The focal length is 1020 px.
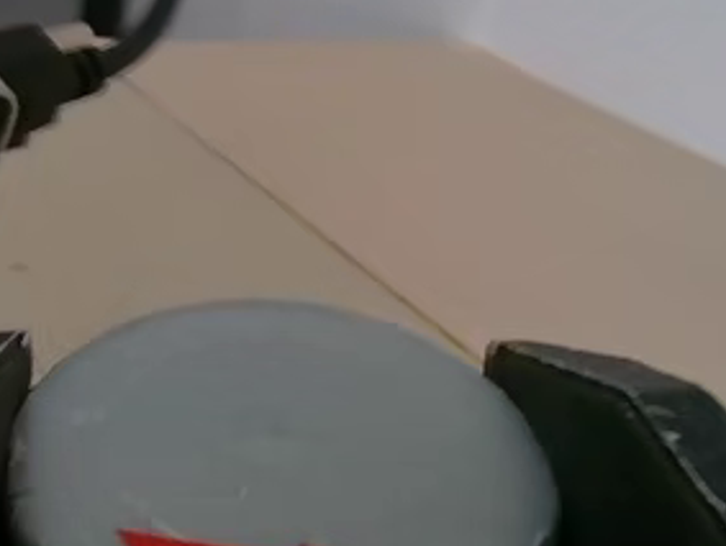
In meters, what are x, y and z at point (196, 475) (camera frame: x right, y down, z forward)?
(-0.014, 0.016, 0.081)

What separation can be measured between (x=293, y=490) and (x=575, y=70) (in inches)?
33.08

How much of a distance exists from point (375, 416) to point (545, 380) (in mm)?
15

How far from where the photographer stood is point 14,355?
0.294 ft

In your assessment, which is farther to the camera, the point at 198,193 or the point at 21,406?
the point at 198,193

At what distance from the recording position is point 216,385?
0.092 m

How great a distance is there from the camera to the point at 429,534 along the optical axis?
0.260 feet

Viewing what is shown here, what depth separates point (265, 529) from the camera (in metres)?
0.077

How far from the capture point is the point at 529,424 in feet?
0.309

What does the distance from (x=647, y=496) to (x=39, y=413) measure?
50mm

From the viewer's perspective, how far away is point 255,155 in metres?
0.625

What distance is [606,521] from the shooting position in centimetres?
8.2

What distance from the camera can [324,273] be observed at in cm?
50.5

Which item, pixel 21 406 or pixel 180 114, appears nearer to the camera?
pixel 21 406

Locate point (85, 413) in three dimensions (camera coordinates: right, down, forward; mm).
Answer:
(-24, 12, 87)

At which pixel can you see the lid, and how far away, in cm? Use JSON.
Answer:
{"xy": [283, 526], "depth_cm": 7.7}
